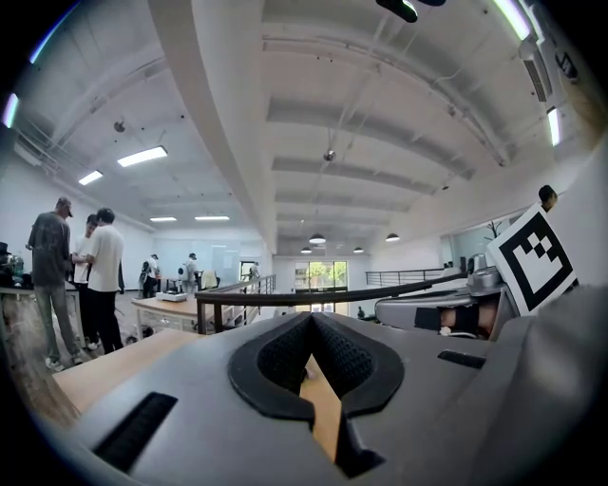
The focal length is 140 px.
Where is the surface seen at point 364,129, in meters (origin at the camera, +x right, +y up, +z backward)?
(1.044, 2.055, -2.165)

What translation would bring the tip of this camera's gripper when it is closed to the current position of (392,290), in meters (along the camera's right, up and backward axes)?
(0.699, -0.363, -0.951)

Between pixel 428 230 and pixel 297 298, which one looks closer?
pixel 297 298

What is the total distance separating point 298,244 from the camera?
22.714 ft

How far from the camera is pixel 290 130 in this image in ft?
7.85

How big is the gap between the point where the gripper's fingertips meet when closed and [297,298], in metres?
0.90

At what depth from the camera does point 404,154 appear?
111.90 inches

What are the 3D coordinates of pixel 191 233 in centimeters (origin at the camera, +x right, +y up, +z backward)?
(-443.0, 30.1, -463.8)

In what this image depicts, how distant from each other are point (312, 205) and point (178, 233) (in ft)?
17.37

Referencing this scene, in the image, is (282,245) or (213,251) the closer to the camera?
(213,251)

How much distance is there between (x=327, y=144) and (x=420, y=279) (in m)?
5.64

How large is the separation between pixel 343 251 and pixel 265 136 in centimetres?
598.2

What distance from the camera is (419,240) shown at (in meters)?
4.94

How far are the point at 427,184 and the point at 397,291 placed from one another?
512.0 centimetres

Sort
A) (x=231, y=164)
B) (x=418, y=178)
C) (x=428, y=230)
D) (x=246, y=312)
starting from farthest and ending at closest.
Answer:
(x=428, y=230) > (x=418, y=178) > (x=246, y=312) > (x=231, y=164)

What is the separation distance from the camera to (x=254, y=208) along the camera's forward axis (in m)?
2.20

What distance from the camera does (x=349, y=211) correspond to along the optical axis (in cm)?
550.4

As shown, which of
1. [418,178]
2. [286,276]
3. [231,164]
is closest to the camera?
[231,164]

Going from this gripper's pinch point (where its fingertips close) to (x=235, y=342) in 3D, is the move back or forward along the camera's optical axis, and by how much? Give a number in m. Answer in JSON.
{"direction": "back", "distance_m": 0.046}

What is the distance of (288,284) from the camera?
6.42 metres

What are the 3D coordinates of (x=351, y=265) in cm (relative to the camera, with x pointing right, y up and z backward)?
(221.3, -122.0, -695.5)

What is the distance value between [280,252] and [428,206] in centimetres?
662.1

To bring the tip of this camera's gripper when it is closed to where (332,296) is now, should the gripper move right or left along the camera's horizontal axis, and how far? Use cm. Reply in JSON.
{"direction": "right", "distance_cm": 17.4}

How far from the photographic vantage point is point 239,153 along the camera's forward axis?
124.2 cm

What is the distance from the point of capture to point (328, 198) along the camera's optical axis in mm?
4929

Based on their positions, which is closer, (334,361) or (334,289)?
(334,361)

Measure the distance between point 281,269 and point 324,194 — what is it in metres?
3.82
